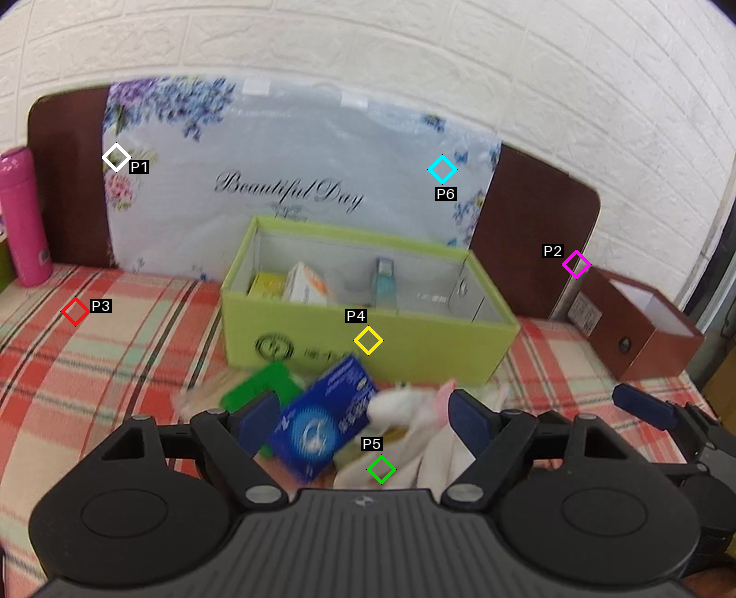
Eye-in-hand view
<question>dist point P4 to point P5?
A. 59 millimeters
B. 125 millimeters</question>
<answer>B.</answer>
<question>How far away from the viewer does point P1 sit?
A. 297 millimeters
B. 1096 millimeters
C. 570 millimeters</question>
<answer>A.</answer>
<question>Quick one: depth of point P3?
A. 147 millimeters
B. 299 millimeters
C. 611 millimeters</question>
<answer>B.</answer>
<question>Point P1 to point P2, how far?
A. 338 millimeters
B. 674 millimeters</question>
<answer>B.</answer>
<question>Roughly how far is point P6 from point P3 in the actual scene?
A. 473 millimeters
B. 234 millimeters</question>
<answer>A.</answer>
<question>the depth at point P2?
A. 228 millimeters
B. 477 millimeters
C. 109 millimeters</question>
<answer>B.</answer>
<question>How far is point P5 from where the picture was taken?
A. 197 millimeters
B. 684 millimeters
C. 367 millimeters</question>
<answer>A.</answer>
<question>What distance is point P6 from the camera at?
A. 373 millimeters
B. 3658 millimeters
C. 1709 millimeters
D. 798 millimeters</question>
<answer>A.</answer>
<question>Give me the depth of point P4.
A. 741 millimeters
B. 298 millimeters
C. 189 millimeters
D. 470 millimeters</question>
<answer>B.</answer>
